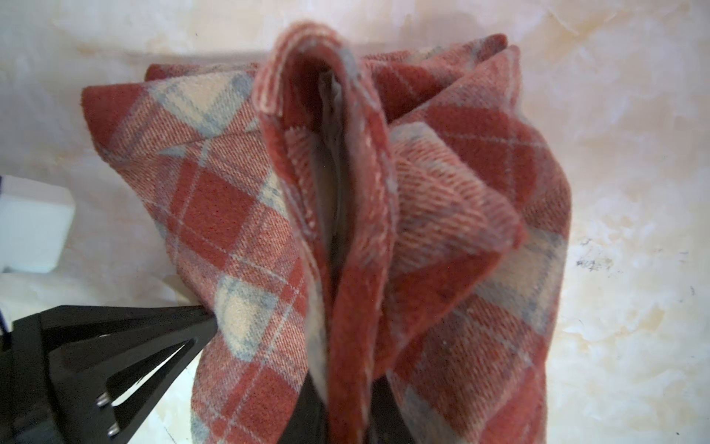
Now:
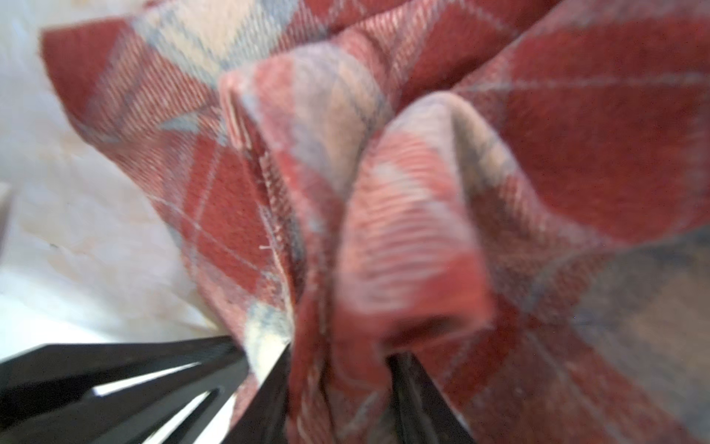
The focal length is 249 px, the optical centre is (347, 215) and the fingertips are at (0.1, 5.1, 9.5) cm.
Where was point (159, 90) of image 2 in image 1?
[160, 130]
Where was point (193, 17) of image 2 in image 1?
[188, 89]
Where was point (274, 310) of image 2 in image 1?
[237, 280]
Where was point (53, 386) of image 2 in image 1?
[75, 329]
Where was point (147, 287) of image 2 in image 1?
[127, 274]
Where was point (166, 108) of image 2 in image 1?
[164, 141]
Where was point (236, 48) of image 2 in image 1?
[214, 107]
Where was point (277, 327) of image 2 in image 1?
[239, 292]
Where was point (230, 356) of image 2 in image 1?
[204, 317]
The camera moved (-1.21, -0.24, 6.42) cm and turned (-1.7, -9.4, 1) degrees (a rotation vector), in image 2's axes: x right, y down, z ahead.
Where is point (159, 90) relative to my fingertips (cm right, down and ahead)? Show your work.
Match in image 1: (160, 130)
Lens distortion: small
Corrected for the turn = (160, 130) rotated by (1.7, 9.4, -1) degrees = (215, 133)
Disparity in x = 215 - 159 = 56 px
Pixels from centre = 215 - 347 = -132 px
Depth = (focal length * move right - pixels from centre * move ahead) / disparity = (249 * (-1.21) - (-132) * 6.42) / 56 = (-301.29 - (-847.44)) / 56 = 546.15 / 56 = 9.8 cm
Right of the camera: about -7.4 cm
Down from the camera: about -4.6 cm
Offset = (right, down, depth) - fingertips = (-7.4, -4.6, 9.8) - (0.1, 5.1, 9.5) = (-7.5, -9.7, 0.3) cm
Between the fingers? no
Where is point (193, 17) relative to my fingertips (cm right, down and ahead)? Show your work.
Match in image 1: (188, 89)
Lens distortion: small
Corrected for the turn = (188, 89) rotated by (1.7, 9.4, -1) degrees = (237, 93)
Disparity in y = 93 - 17 = 76 px
Pixels from centre = 93 - 215 = -122 px
Depth = (focal length * move down - pixels from centre * move ahead) / disparity = (249 * (-0.24) - (-122) * 6.42) / 76 = (-59.76 - (-783.24)) / 76 = 723.48 / 76 = 9.5 cm
Right of the camera: about -5.9 cm
Down from the camera: about -7.1 cm
Offset = (right, down, depth) - fingertips = (-5.9, -7.1, 9.5) - (0.1, 5.1, 9.5) = (-6.0, -12.2, 0.0) cm
Between the fingers? no
